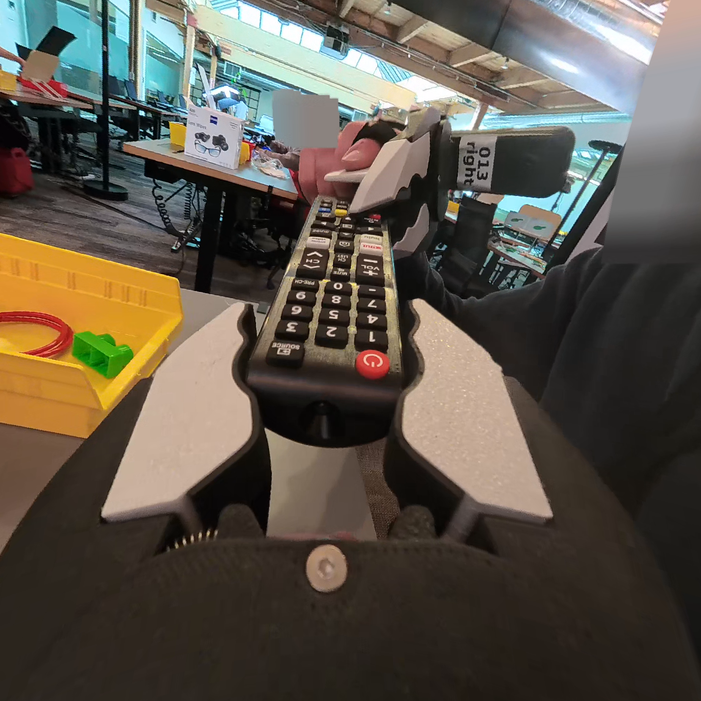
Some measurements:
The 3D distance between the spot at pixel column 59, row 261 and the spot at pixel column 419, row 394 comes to 53.7 centimeters.
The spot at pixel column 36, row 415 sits 30.7 centimeters from the camera.
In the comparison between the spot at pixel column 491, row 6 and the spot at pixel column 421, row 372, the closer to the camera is the spot at pixel column 421, row 372.
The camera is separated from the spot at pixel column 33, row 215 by 223.4 centimeters.
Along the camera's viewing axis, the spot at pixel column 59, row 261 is 41.9 centimeters out.
